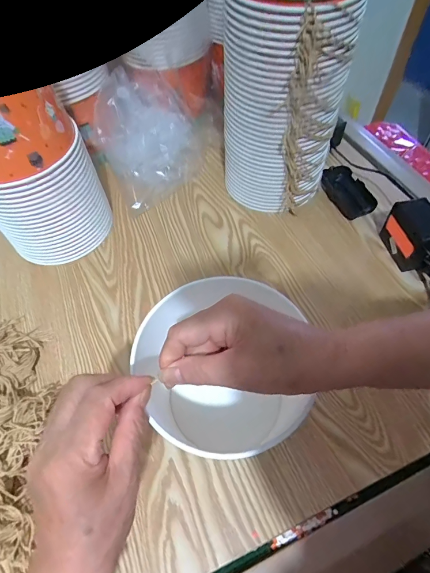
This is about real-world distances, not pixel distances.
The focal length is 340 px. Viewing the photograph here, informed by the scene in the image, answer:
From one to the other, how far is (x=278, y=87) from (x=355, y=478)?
0.45 meters

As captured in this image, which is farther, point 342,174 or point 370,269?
point 342,174

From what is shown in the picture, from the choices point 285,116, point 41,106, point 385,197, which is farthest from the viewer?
point 385,197

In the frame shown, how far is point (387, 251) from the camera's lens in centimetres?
52.4

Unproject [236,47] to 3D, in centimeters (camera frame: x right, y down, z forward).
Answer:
(2.7, -29.5, 41.6)

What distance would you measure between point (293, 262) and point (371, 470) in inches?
11.22

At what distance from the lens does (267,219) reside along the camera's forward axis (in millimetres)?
575

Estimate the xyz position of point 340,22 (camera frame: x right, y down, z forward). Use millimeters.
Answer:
(132, -278, 356)

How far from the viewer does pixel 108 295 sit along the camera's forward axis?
1.638 ft

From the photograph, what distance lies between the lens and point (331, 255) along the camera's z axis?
53.1 centimetres

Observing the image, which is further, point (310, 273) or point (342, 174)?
point (342, 174)

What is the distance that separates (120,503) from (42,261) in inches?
16.39

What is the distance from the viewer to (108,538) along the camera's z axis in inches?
7.99

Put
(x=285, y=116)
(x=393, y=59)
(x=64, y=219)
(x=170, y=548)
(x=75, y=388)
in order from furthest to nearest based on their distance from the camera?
(x=393, y=59), (x=64, y=219), (x=285, y=116), (x=170, y=548), (x=75, y=388)

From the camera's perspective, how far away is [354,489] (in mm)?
360

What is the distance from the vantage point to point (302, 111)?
0.42 metres

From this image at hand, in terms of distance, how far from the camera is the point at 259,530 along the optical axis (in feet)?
1.13

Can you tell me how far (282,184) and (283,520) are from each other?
1.427ft

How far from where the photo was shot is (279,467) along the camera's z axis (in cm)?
37.2

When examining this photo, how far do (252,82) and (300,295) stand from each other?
0.29 meters

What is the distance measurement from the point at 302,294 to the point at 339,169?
26.3 cm

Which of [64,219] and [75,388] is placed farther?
[64,219]

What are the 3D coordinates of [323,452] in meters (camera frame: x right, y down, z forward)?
(0.120, 0.183, 0.378)
